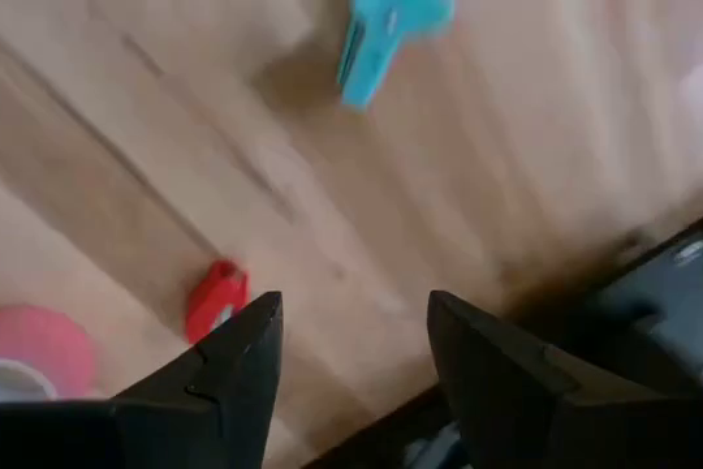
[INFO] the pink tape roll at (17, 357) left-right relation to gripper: left
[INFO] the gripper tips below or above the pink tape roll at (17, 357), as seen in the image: above
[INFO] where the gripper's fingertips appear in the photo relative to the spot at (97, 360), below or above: above
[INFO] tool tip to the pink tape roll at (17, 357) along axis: 5 centimeters
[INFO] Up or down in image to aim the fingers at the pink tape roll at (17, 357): down
